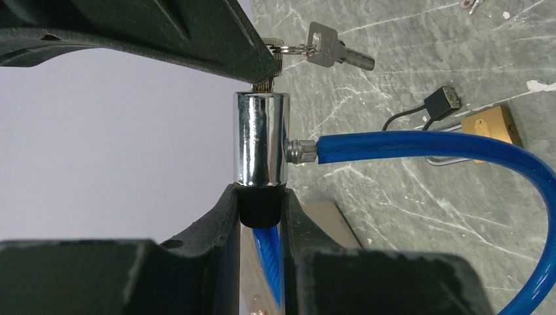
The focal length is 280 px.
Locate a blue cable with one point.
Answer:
(426, 145)

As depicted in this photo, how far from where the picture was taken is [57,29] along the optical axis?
0.096 meters

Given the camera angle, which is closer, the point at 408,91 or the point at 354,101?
the point at 408,91

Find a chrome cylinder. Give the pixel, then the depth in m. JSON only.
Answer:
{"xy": [260, 138], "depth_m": 0.113}

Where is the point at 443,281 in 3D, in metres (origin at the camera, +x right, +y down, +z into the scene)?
(0.019, 0.014, 0.032)

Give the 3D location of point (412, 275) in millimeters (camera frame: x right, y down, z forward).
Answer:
(15, 13, 32)

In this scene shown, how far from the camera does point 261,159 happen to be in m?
0.115

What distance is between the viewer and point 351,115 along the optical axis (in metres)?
0.530

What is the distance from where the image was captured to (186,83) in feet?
2.371

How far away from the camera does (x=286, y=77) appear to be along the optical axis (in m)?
0.720

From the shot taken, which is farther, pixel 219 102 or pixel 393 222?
pixel 219 102

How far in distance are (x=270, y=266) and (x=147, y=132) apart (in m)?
0.630

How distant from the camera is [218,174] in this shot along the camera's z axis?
0.722m

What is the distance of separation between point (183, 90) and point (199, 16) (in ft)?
2.155

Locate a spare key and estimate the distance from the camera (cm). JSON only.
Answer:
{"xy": [332, 51], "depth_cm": 12.9}

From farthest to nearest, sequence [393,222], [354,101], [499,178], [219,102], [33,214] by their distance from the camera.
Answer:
1. [219,102]
2. [33,214]
3. [354,101]
4. [393,222]
5. [499,178]

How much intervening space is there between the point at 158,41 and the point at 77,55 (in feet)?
2.252

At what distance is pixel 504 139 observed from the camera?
11.80 inches

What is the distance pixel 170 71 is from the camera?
710mm

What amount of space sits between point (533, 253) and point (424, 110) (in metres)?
0.206
